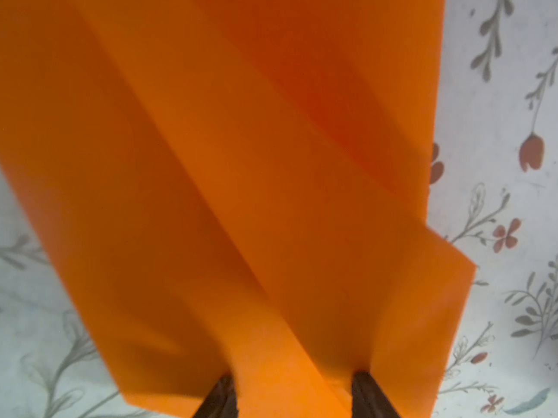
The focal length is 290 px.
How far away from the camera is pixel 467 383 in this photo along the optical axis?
4.76 inches

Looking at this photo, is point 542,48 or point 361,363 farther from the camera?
point 361,363

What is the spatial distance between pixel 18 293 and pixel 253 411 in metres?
0.076

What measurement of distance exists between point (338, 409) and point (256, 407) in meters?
0.033

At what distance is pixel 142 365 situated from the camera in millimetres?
83

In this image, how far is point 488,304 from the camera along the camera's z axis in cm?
10.5

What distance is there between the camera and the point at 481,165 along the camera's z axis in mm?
83

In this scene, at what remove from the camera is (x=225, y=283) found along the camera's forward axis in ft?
0.256

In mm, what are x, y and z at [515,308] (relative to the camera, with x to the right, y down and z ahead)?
(96, 38, 109)

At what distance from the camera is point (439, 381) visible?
0.374ft

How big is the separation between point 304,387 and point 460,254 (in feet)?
0.225

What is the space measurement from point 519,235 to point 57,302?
14.1cm

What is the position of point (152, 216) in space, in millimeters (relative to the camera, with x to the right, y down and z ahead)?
(-29, 2, 69)

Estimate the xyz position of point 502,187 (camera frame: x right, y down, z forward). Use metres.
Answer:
(0.070, -0.006, 0.087)

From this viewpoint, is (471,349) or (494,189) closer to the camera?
(494,189)

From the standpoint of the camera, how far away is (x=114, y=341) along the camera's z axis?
0.079m

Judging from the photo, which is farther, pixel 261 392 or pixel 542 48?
pixel 261 392

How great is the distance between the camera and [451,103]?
2.93 inches

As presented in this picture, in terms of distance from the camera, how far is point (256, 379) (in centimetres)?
9.3

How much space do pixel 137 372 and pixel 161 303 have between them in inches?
0.95

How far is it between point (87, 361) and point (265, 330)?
0.160 feet
